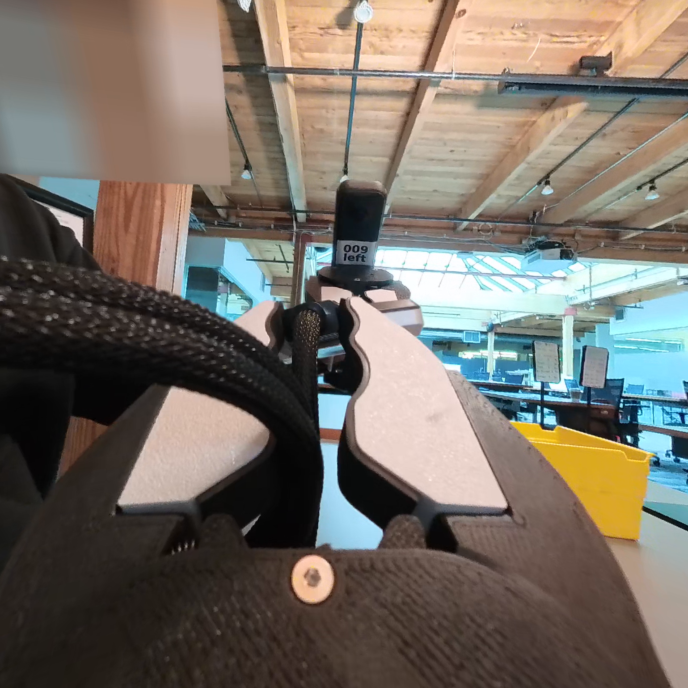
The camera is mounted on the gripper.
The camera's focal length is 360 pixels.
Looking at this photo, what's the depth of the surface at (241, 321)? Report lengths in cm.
I'd say 11.1 centimetres.
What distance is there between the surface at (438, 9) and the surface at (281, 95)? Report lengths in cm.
Around 129.4 centimetres, point to point.
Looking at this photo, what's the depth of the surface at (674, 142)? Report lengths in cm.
I'd say 362.5 centimetres.
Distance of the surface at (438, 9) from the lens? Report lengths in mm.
Close to 2489 millimetres.
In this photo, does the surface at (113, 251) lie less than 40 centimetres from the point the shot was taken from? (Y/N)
N
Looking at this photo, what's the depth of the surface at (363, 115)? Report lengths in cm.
Depth: 353.3 centimetres.
